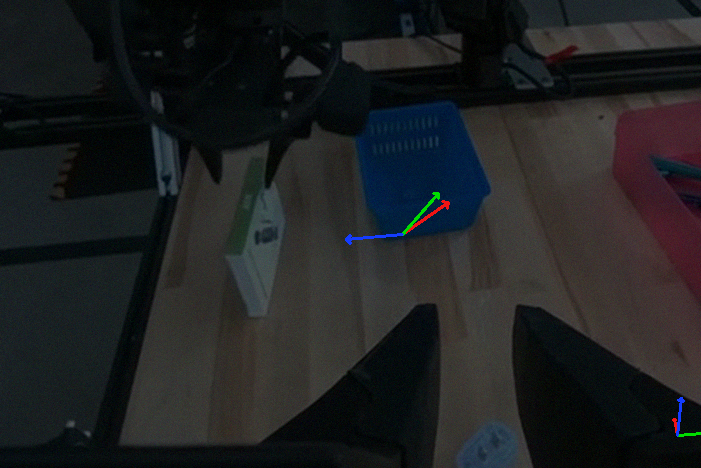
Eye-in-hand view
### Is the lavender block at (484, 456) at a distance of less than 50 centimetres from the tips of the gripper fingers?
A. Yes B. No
A

